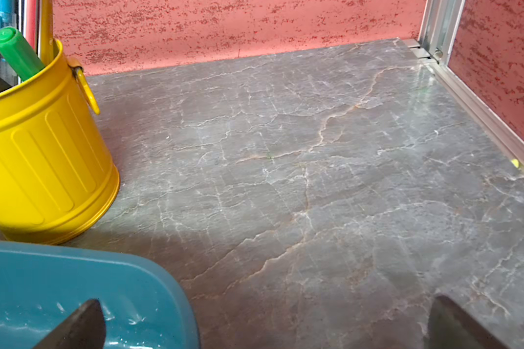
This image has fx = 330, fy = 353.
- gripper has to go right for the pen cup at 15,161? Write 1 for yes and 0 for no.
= 0
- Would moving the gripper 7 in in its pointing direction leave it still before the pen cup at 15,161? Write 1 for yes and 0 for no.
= 0
